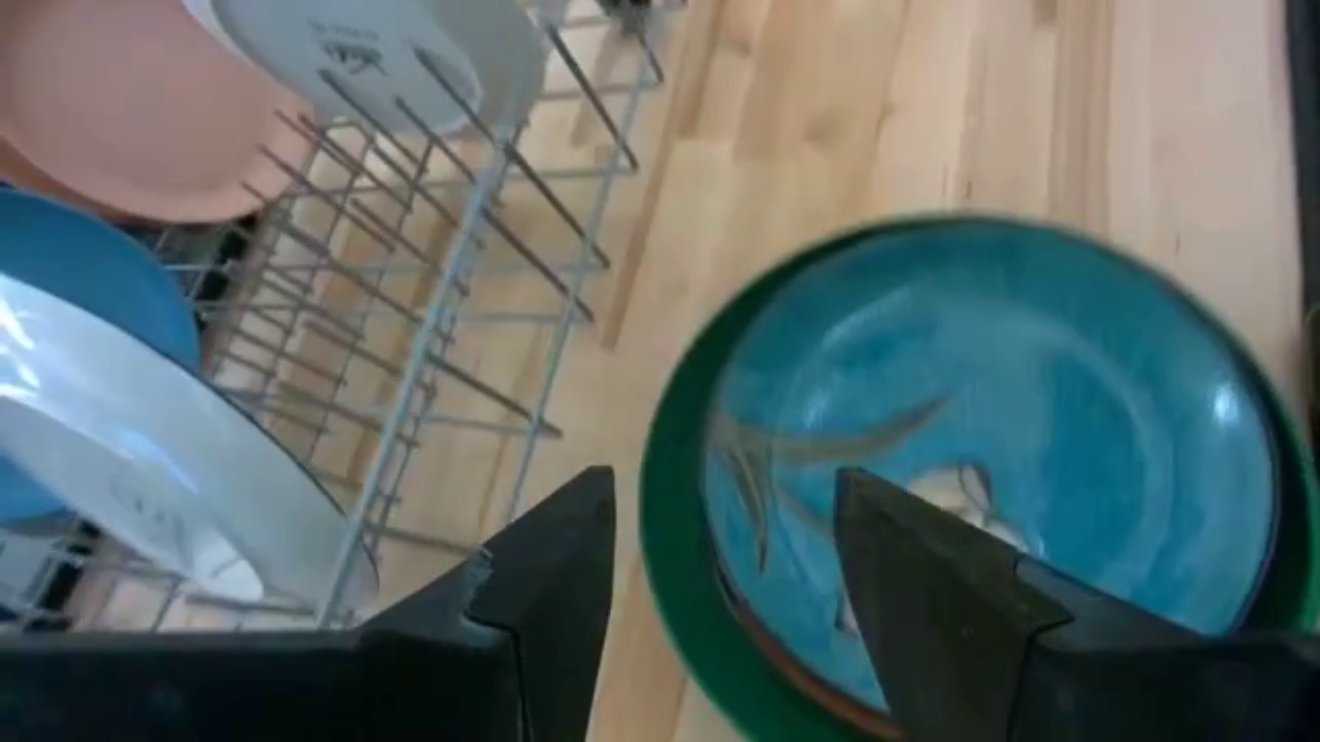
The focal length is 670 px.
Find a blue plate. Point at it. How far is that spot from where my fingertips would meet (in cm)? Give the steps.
Where the fingertips would meet: at (728, 494), depth ≈ 11.0 cm
Blue plate: at (978, 361), depth ≈ 29.1 cm
Ahead = object depth - fingertip depth = 29.1 - 11.0 = 18.1 cm
Right of the fingertips ≈ 12.6 cm
Down from the fingertips ≈ -2.6 cm
Total distance = sqrt(ahead^2 + right^2 + down^2) = sqrt(18.1^2 + 12.6^2 + (-2.6)^2) = 22.2 cm
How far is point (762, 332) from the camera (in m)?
0.322
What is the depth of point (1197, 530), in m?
0.233
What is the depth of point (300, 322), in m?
0.518
